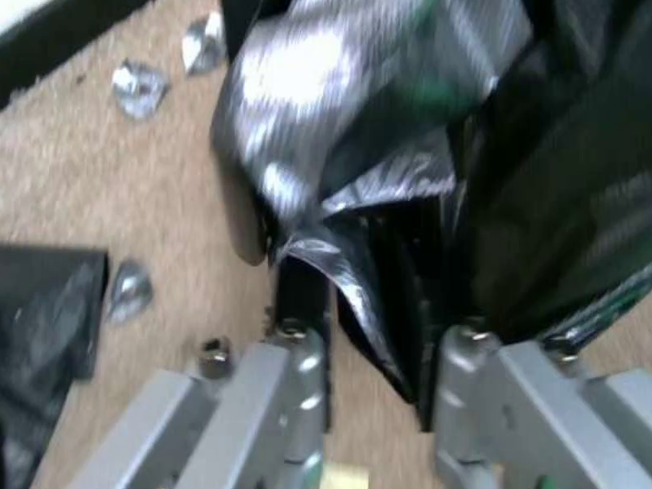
(1) What's the distance to the spot at pixel (104, 183) from the camera position? Give it in m.
Solution: Roughly 0.394 metres.
(2) How far is the spot at pixel (153, 154) from where the picture was taken? Give it in m.
Solution: Roughly 0.395 metres.
(3) The spot at pixel (206, 275) — depth? Give it in m.
Solution: Roughly 0.350 metres.
